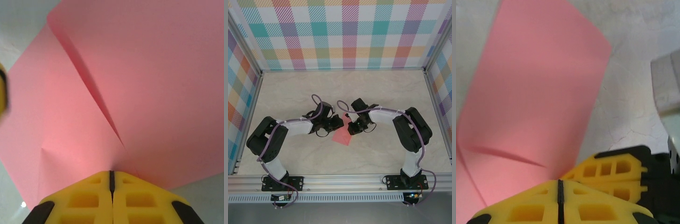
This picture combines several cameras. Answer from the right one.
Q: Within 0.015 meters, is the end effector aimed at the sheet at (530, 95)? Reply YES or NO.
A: NO.
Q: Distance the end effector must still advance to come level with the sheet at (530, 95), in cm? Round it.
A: Measured along the approach axis, the fingertips are short of the sheet at (530, 95) by 5 centimeters.
